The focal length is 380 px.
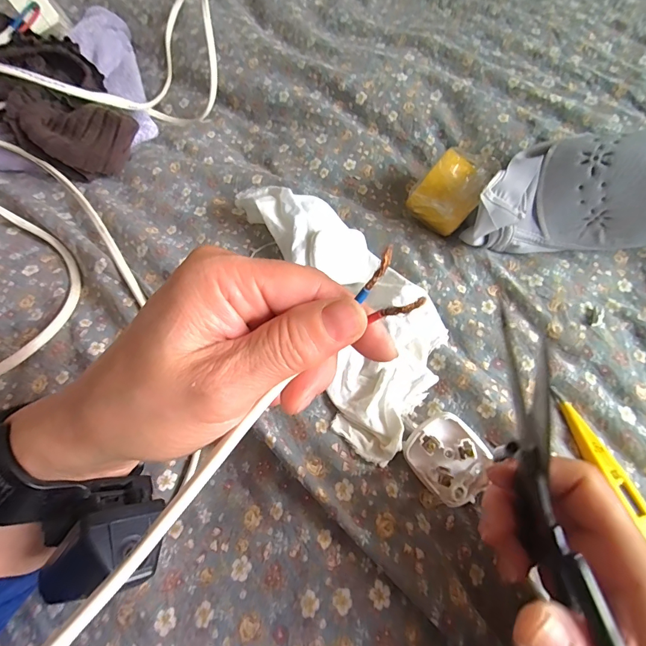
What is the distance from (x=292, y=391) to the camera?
14.9 cm

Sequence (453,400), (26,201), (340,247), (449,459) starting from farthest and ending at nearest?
(26,201) → (340,247) → (453,400) → (449,459)

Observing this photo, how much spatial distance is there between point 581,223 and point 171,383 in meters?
0.33

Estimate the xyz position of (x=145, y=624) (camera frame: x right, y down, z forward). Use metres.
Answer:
(-0.102, 0.173, 0.220)

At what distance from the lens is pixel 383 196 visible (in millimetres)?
379

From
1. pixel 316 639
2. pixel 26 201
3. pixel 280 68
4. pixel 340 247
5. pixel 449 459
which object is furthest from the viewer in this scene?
pixel 280 68

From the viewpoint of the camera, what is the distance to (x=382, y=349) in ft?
0.49

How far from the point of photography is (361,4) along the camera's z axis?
527 millimetres

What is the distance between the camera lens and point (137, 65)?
51.1 cm

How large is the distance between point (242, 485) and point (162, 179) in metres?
0.31

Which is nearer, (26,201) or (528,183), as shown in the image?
(528,183)

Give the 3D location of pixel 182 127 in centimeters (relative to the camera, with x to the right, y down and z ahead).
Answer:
(-16.2, -22.6, 44.3)

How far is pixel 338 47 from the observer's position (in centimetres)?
44.8

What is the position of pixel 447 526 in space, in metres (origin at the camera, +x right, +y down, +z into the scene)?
(0.077, 0.127, 0.239)

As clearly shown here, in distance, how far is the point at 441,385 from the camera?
0.28m

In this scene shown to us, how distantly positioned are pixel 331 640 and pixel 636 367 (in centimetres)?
27.5

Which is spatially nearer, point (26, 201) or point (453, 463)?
point (453, 463)

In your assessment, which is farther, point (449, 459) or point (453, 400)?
point (453, 400)

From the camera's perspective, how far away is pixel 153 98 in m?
0.47

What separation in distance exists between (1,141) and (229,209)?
26.0 cm

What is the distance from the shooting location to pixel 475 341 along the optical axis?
29.5 centimetres

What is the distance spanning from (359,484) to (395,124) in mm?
348

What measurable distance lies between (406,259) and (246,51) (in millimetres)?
336
